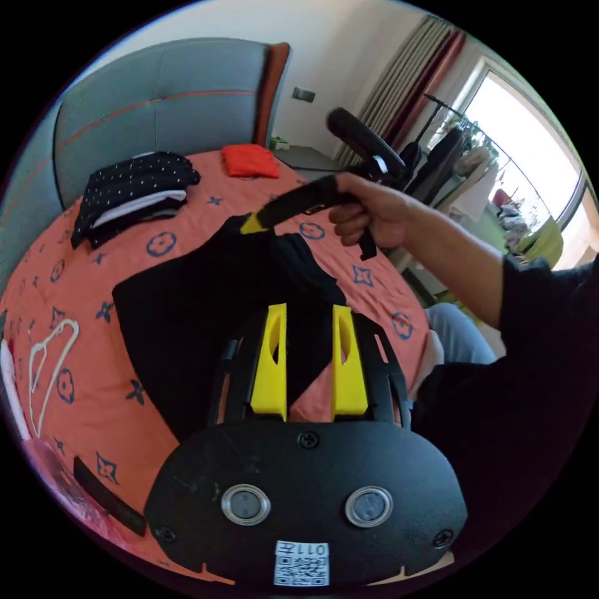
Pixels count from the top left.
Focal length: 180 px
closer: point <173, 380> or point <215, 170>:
Point <173, 380>
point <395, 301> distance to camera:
38.4cm
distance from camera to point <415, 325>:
37.6cm
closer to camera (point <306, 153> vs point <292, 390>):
Point <292, 390>
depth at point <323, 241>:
40.3cm
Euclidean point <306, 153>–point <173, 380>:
125.6cm
